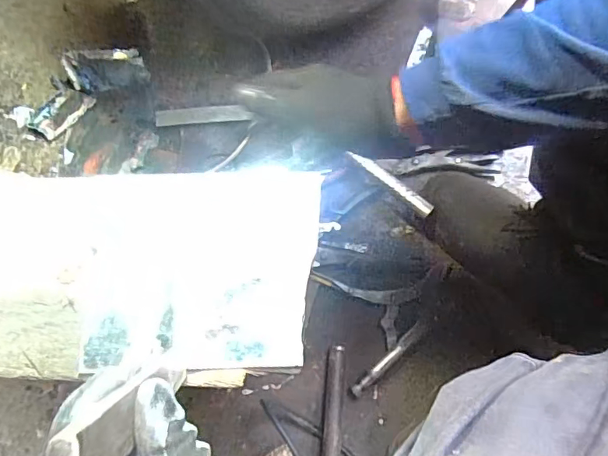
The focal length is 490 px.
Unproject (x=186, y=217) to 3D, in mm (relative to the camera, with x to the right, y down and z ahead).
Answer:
(-93, -8, 387)

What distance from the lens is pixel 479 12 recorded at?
0.762 metres

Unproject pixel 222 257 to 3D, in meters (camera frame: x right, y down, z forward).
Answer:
(-0.063, 0.023, 0.378)

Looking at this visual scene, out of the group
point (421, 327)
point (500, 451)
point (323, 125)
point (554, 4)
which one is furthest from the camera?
point (421, 327)

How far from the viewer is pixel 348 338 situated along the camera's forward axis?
0.651 metres

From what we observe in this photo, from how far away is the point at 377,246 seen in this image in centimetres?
68.1

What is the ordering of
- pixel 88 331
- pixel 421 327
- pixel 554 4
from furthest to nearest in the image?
pixel 421 327 > pixel 88 331 > pixel 554 4

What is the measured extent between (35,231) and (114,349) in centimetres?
11.6

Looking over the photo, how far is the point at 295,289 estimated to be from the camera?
37.6cm

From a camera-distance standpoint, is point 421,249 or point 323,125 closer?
point 323,125

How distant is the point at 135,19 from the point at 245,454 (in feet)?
2.170

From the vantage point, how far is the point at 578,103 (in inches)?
12.50

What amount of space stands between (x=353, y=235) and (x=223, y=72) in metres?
0.315

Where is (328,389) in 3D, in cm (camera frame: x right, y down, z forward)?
(3.1, 20.9, 63.1)

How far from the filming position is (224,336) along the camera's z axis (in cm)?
36.6

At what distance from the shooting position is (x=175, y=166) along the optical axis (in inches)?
27.55

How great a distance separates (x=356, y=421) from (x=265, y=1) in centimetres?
51.2

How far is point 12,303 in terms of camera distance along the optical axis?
0.373 metres

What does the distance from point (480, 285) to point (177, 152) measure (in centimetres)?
46.4

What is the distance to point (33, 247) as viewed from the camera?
0.385 m

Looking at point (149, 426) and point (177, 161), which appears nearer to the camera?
point (149, 426)

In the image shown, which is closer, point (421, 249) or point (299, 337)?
point (299, 337)

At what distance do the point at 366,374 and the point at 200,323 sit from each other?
32.2 centimetres
